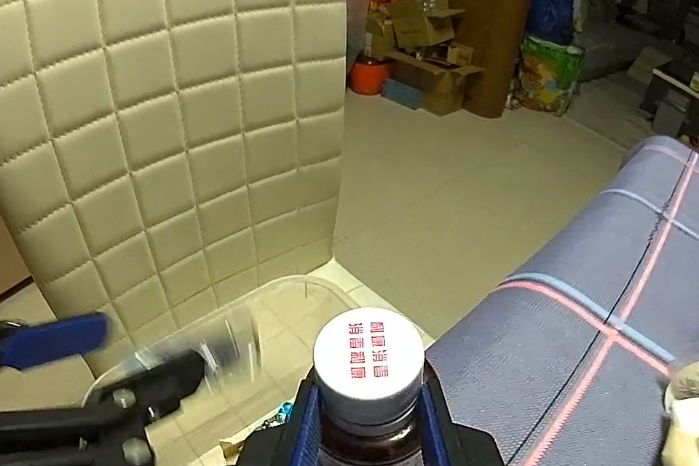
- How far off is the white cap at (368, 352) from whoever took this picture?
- About 0.115 meters.
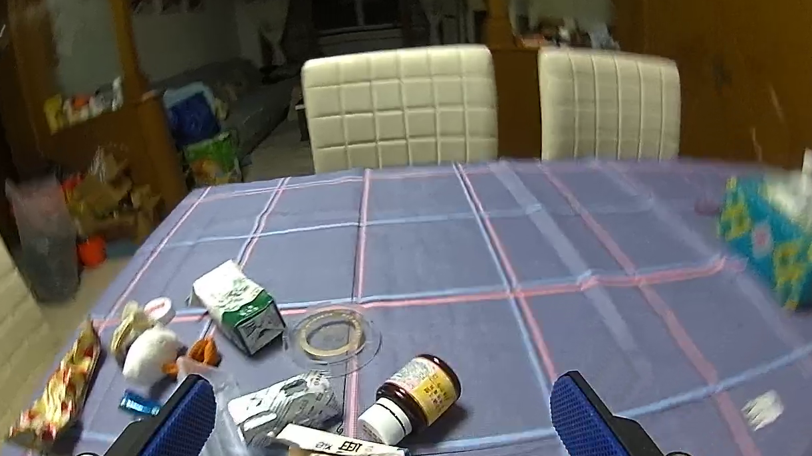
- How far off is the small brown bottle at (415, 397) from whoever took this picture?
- About 0.252 meters.
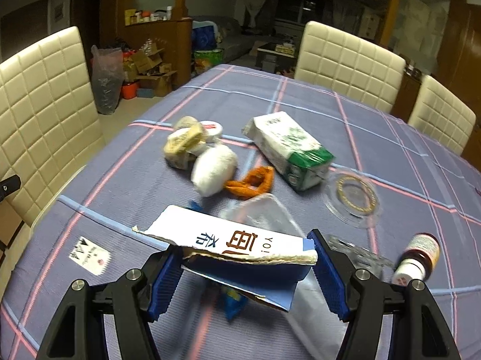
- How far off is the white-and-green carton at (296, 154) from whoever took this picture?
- About 0.209 meters.
